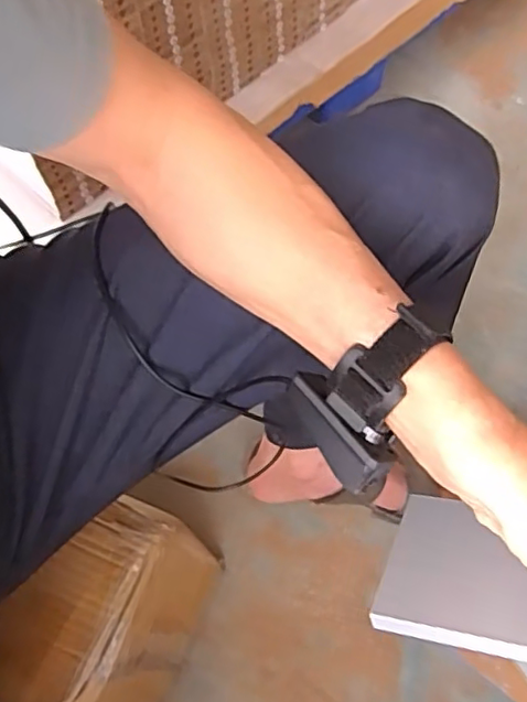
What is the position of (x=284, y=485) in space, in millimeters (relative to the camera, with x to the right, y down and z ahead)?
(24, 145, 708)

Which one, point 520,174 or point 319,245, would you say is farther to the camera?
point 520,174

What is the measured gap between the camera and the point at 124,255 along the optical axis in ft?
1.364

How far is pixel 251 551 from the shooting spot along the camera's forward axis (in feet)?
2.506

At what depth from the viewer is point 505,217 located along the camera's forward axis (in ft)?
3.058

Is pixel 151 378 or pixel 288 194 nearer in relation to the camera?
pixel 288 194

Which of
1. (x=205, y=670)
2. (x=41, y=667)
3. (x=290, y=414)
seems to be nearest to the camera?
(x=41, y=667)

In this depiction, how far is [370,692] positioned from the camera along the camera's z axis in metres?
0.690

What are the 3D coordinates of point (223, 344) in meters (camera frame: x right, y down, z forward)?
(-0.024, -0.004, 0.418)

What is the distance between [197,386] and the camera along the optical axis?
0.428m

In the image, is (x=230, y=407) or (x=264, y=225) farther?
(x=230, y=407)

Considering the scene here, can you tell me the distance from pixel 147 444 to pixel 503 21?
38.83 inches

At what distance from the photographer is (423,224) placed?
36.1 centimetres

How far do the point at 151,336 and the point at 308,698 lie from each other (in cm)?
48.4

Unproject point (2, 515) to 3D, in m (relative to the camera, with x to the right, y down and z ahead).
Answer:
(-0.172, 0.110, 0.458)

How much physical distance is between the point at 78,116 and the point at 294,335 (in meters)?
0.142

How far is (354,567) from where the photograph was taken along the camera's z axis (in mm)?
738

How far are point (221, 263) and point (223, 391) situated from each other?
0.375ft

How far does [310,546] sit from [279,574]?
4.7 cm

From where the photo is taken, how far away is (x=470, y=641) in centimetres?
30.6

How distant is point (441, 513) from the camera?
0.366 meters

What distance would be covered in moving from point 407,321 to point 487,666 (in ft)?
1.399

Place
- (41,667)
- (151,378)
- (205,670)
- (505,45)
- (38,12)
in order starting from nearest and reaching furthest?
1. (38,12)
2. (151,378)
3. (41,667)
4. (205,670)
5. (505,45)
